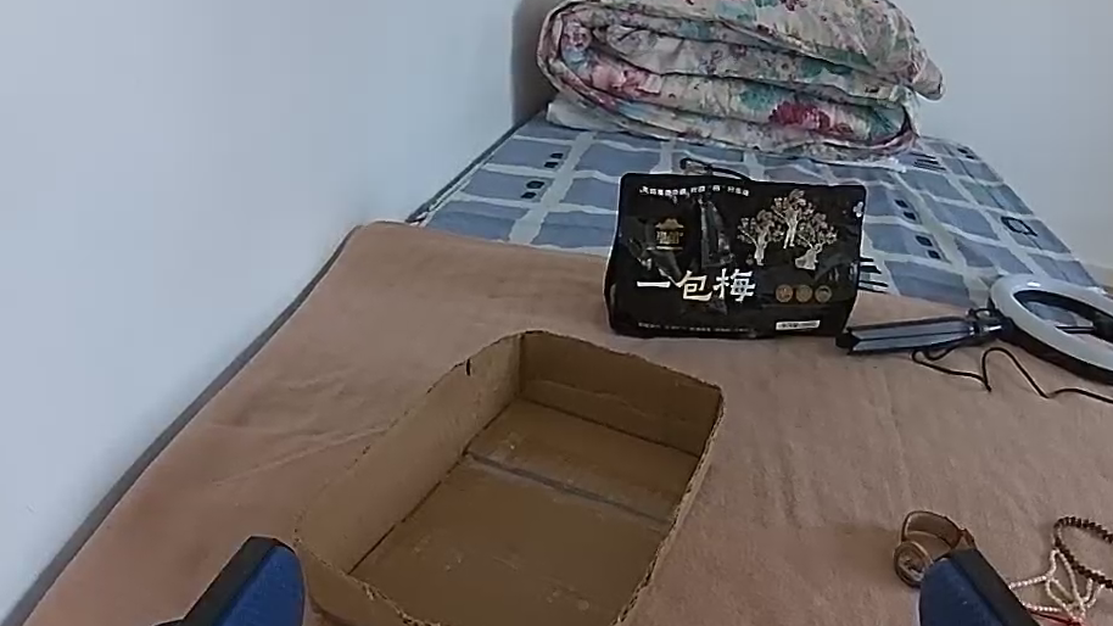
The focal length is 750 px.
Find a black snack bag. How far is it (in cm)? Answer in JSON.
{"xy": [712, 257], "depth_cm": 67.0}
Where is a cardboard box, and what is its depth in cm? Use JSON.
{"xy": [496, 537], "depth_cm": 44.5}
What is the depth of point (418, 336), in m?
0.649
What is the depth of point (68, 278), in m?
0.385
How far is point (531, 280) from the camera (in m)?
0.762
